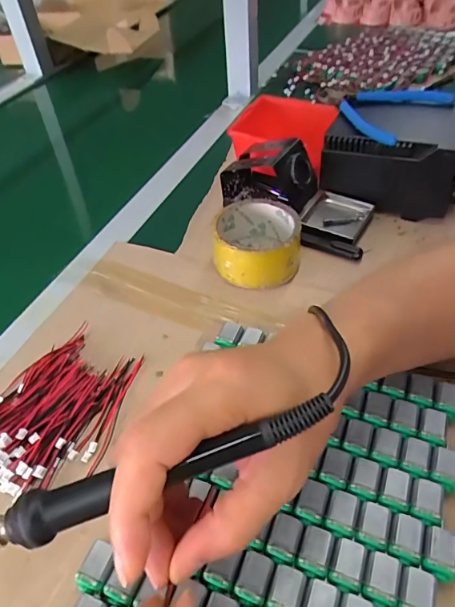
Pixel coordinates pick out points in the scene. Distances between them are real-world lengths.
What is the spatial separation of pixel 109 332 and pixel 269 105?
393 mm

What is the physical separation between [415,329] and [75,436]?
25.3 cm

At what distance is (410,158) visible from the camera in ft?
1.47

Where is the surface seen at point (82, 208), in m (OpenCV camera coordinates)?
(-0.362, -0.238, 1.121)

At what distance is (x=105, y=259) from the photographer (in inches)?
19.46

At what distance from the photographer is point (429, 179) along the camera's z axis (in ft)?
1.49

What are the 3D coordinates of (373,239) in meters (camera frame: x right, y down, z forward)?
(0.157, -0.068, 0.481)

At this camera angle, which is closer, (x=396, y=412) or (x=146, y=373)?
(x=396, y=412)

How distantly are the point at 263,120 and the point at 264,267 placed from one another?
1.003ft

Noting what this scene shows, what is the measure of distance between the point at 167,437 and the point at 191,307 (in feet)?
0.84

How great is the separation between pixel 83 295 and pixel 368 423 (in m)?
0.29

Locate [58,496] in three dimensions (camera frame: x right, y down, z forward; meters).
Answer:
(-0.071, 0.082, 0.190)

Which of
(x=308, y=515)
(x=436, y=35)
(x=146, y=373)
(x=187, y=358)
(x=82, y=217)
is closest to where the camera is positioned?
(x=187, y=358)

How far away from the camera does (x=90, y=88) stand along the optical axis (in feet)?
3.75

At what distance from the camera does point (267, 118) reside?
24.41 inches

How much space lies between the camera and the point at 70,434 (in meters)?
0.33

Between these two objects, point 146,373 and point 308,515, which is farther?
point 146,373

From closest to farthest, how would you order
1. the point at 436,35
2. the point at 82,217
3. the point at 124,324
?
the point at 124,324 < the point at 436,35 < the point at 82,217

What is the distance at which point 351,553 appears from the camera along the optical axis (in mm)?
265

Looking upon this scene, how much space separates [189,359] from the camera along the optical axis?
21.7 centimetres

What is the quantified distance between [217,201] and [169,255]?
0.09 meters

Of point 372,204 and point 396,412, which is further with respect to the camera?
point 372,204

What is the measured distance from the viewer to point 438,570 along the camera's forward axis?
10.09 inches
